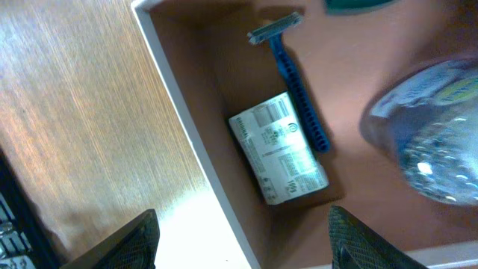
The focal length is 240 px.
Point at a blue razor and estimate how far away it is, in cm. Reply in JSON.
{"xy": [267, 33], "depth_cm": 19.0}
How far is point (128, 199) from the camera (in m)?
0.284
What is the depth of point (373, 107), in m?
0.195
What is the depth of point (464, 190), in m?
0.105
